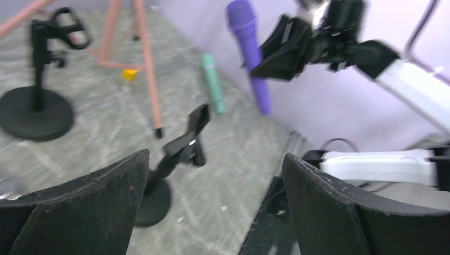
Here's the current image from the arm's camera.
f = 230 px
remaining stroke from the jaw tips to the purple microphone: 28.5cm
the purple microphone left/right from fingers: 2.7cm right
